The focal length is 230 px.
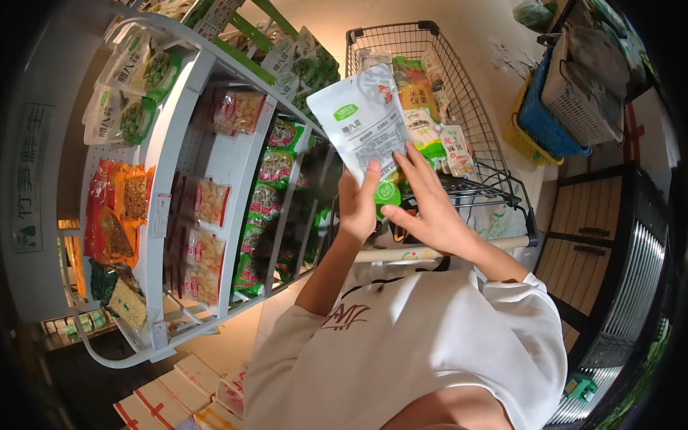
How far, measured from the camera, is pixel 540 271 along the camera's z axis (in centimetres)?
105.0

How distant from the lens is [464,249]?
0.282 meters

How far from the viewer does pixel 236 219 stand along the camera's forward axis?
2.115 ft

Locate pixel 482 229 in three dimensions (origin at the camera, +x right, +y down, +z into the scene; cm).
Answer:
(83.9, 8.5, 120.7)

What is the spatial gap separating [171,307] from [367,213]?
79.3 centimetres

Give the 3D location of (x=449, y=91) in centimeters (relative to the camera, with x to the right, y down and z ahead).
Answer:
(43.0, -50.0, 76.2)

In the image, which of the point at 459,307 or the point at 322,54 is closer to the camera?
the point at 459,307

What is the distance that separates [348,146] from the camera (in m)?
0.278

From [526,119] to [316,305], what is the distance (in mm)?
1307

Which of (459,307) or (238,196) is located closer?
(459,307)

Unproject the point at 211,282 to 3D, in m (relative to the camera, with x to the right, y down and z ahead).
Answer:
(-0.455, 0.230, 0.667)

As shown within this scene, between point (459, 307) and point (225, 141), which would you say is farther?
point (225, 141)

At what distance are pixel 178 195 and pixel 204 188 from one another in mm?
114

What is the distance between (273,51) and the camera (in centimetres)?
58.6

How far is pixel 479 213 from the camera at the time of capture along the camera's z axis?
125.2 centimetres

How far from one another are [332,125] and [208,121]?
548mm

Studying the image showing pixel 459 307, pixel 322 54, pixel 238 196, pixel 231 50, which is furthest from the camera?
pixel 322 54

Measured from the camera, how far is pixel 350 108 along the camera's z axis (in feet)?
0.865

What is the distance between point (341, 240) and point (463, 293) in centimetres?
18.7

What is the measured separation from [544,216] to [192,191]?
1.912m

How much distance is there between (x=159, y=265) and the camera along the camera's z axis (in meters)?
0.387

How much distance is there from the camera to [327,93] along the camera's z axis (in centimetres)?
25.0

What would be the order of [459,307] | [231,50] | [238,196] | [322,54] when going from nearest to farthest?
1. [459,307]
2. [231,50]
3. [238,196]
4. [322,54]
